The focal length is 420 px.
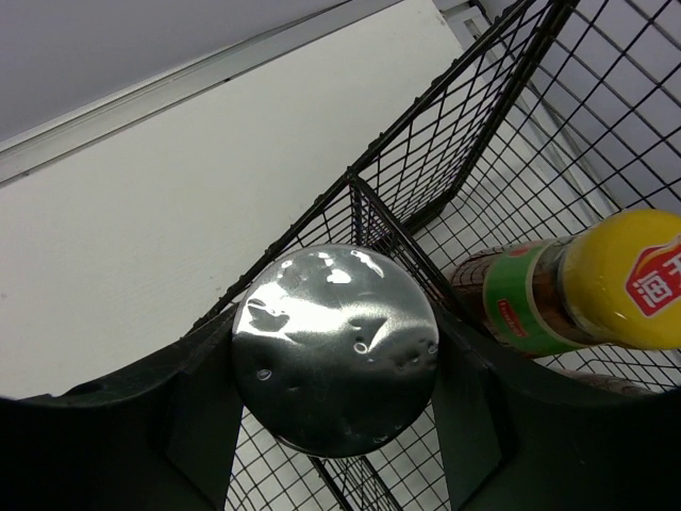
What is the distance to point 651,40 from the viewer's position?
270 millimetres

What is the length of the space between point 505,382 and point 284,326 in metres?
0.056

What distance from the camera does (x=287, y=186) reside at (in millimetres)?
341

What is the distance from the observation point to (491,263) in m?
0.158

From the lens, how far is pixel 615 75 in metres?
0.303

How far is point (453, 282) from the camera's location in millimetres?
185

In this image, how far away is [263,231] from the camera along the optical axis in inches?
13.18

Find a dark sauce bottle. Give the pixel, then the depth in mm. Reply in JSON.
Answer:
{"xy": [575, 293], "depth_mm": 102}

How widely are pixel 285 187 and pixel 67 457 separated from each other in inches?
11.76

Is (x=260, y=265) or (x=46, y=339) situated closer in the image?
(x=260, y=265)

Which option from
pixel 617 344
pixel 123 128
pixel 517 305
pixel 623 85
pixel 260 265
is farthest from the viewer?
pixel 123 128

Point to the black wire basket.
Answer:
(426, 138)

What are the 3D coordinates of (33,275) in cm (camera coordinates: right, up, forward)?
(-24.8, -1.8, 33.8)

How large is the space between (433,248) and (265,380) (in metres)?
0.238

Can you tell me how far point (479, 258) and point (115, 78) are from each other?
1.154 ft

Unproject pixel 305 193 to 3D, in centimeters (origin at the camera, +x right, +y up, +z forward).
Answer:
(-2.5, 4.9, 33.9)

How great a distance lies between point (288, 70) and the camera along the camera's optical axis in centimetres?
36.3

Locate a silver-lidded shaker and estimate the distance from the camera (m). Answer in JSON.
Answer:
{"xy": [335, 351], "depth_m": 0.108}

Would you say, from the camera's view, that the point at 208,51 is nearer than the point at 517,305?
No

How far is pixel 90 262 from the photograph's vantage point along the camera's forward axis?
0.338m
